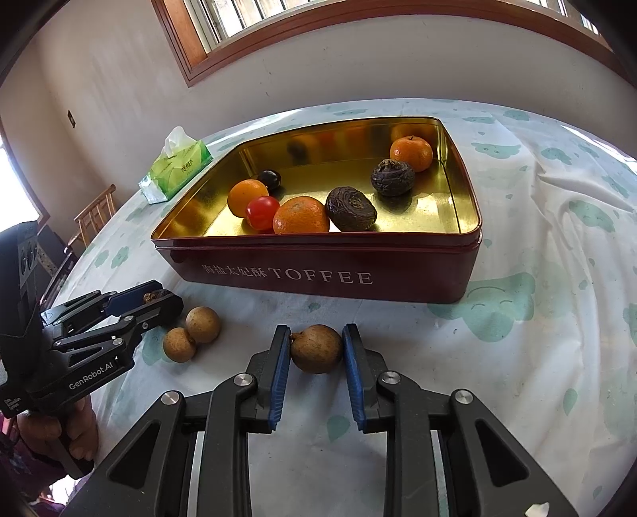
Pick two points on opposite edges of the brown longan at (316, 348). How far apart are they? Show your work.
Real span ~ 2.4 cm
Edges: (316, 324), (316, 374)
Apparent span = 374 - 324 = 50 px
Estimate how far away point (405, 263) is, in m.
0.109
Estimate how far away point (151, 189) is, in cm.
35.8
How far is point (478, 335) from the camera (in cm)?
10.5
